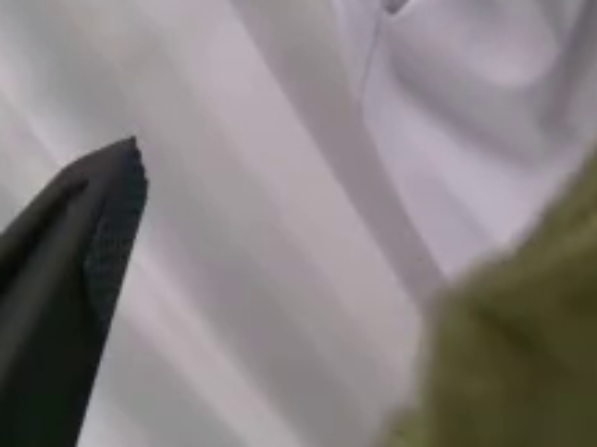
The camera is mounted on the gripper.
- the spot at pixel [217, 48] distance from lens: 104.1 cm
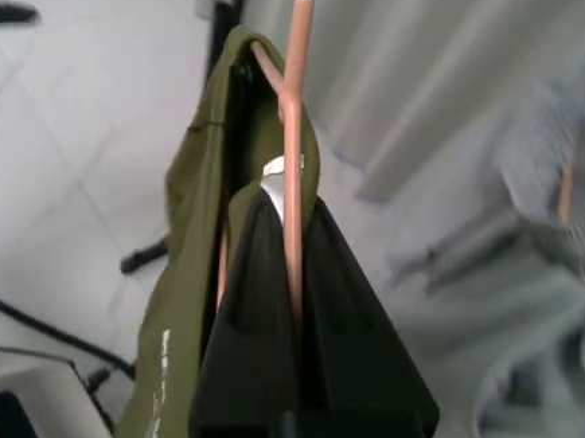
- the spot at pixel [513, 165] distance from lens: 36.4 cm
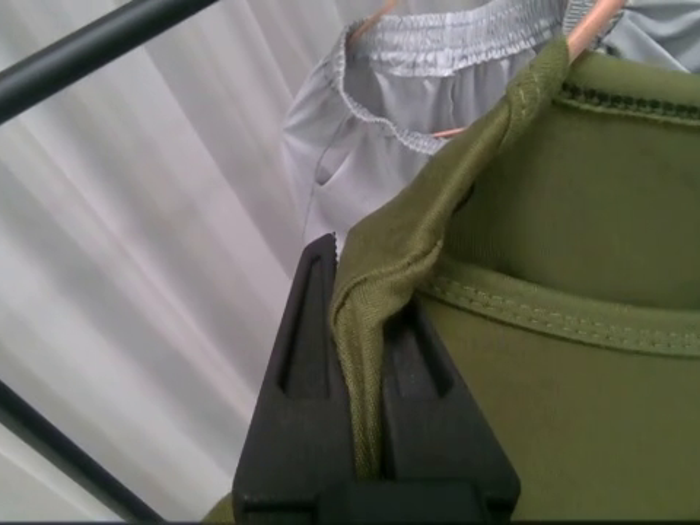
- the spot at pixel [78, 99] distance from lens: 79.6 cm
